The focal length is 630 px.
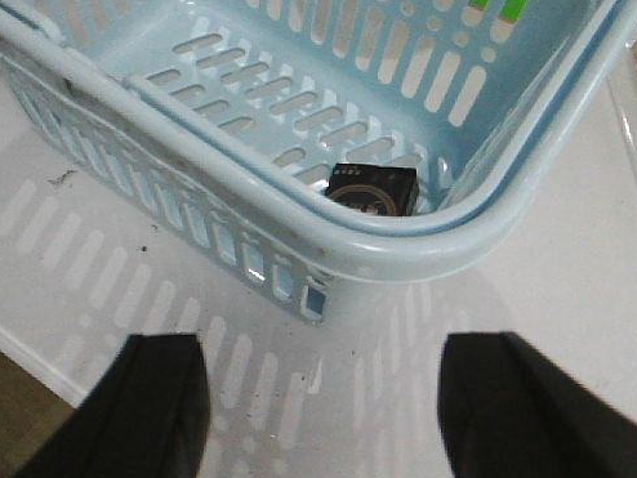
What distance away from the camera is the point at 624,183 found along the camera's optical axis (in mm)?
458

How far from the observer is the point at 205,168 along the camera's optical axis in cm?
21.2

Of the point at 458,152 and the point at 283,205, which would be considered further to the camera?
the point at 458,152

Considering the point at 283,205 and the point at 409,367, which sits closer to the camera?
the point at 283,205

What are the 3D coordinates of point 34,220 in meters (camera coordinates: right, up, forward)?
(-0.177, 0.011, 0.395)

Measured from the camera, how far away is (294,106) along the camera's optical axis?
446mm

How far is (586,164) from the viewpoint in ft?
1.51

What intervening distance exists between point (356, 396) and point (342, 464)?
38 mm

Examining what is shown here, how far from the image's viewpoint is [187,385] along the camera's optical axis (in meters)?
0.10

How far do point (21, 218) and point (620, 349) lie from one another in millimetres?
380

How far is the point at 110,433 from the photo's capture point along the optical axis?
0.08 metres

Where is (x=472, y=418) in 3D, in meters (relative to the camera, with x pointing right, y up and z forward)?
(0.022, -0.025, 0.092)

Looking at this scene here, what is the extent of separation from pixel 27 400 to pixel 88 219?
814 millimetres

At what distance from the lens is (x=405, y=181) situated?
0.39 m

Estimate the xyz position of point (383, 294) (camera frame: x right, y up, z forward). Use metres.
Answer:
(0.041, -0.035, 0.399)

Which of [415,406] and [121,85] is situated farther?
[415,406]

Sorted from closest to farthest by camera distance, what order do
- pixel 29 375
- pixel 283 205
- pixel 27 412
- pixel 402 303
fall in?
pixel 283 205, pixel 29 375, pixel 402 303, pixel 27 412

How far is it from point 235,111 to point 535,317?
0.788 ft

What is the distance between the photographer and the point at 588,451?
3.05 inches

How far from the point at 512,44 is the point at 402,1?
0.235ft

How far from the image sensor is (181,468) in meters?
0.09

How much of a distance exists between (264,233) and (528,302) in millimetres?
245

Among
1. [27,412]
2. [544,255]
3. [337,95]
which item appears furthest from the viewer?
[27,412]
